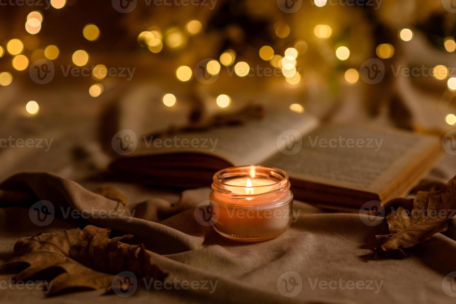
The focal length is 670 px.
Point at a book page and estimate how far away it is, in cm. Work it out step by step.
Position in the image: (234, 139)
Opposite edges: (131, 155), (315, 126)
Size in pixels = √((315 - 131)² + (155 - 126)²) = 186 px
Real size ≈ 17.8 cm
Depth = focal length × real size / size in pixels = 670 × 17.8 / 186 = 64.1 cm
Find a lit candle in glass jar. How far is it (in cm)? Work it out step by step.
Position in the image: (251, 203)
Opposite edges: (210, 203), (292, 201)
Size in pixels = √((292 - 210)² + (203 - 201)²) = 82 px
Real size ≈ 6.1 cm
Depth = focal length × real size / size in pixels = 670 × 6.1 / 82 = 49.8 cm
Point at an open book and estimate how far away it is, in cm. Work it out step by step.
Position in the image: (297, 154)
Opposite edges: (114, 161), (436, 161)
Size in pixels = 436 - 114 = 322 px
Real size ≈ 29.3 cm
Depth = focal length × real size / size in pixels = 670 × 29.3 / 322 = 61.0 cm
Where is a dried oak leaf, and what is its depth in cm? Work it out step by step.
Position in the image: (82, 258)
Opposite edges: (11, 259), (166, 274)
Size in pixels = √((166 - 11)² + (274 - 259)²) = 156 px
Real size ≈ 10.7 cm
Depth = focal length × real size / size in pixels = 670 × 10.7 / 156 = 46.0 cm
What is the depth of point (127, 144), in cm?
73.3
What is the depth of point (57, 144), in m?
0.714
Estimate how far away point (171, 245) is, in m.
0.492
